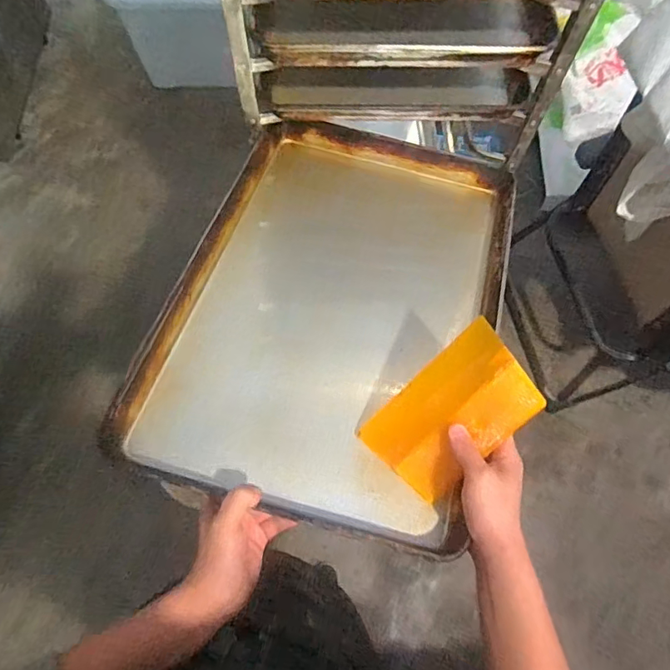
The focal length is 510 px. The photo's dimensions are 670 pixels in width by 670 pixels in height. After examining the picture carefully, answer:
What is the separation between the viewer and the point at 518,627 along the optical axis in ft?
1.485

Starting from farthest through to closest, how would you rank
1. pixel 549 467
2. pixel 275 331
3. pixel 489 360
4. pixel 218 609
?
pixel 549 467 > pixel 275 331 > pixel 489 360 > pixel 218 609

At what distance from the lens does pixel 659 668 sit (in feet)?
4.706

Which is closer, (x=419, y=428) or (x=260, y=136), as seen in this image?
(x=419, y=428)

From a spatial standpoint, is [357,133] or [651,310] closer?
[357,133]

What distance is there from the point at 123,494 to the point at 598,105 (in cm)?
213.0

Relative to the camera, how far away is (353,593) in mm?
1484

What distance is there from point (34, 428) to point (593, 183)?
6.076ft

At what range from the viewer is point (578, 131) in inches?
74.61

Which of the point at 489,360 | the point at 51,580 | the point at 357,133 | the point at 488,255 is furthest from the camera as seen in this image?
the point at 51,580

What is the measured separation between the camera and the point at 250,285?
726 millimetres

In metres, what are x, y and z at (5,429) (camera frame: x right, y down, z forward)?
(-1.011, 0.291, 1.584)

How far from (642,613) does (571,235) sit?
1.143m

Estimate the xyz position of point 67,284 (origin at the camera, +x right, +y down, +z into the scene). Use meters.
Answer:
(-0.994, -0.188, 1.916)

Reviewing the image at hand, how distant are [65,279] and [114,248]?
0.243 m

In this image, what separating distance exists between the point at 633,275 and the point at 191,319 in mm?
1257

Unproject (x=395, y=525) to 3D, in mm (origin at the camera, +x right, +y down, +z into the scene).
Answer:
(66, 208, 554)

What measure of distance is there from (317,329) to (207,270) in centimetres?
17.2

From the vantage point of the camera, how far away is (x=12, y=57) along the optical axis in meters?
2.089

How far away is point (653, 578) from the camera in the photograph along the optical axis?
59.67 inches

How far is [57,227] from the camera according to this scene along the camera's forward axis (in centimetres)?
191.6

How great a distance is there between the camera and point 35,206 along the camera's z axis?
6.327ft

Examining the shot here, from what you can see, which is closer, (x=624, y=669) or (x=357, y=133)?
(x=357, y=133)
